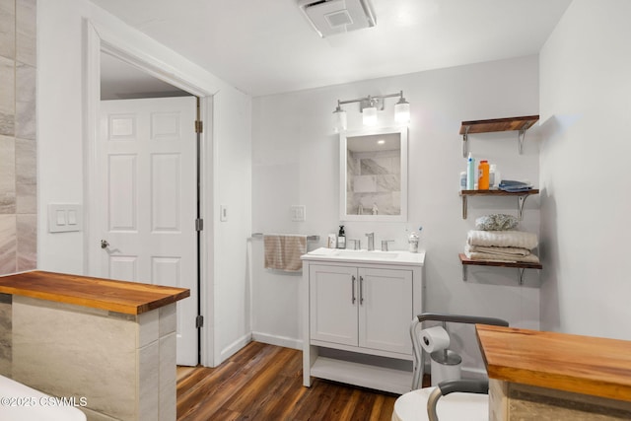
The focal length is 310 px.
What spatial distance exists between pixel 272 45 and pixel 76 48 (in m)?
1.01

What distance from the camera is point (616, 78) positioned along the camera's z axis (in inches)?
45.2

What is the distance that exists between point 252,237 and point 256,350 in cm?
96

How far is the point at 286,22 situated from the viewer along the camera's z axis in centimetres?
169

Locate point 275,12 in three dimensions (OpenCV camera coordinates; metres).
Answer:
(-0.20, -1.01, 1.60)

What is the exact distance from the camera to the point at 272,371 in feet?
7.63

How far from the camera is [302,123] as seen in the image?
2.65 metres

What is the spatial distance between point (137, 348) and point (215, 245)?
1.55 meters

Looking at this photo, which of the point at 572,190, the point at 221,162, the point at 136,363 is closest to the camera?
the point at 136,363

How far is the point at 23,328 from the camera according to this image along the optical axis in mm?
1016

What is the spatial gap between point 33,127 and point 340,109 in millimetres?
1826

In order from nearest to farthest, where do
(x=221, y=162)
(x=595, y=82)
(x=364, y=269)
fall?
(x=595, y=82)
(x=364, y=269)
(x=221, y=162)

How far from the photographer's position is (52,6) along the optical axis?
53.1 inches

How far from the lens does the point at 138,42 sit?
1.76 m

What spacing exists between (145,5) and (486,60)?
2.06m

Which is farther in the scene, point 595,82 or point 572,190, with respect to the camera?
point 572,190

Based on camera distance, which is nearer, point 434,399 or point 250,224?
point 434,399

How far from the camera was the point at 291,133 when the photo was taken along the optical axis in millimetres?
2691

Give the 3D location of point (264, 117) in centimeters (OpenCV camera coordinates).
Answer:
(-45, -82, 279)

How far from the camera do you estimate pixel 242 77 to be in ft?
7.90

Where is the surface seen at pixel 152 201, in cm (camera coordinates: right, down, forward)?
(-123, -7, 236)

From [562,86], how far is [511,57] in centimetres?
56
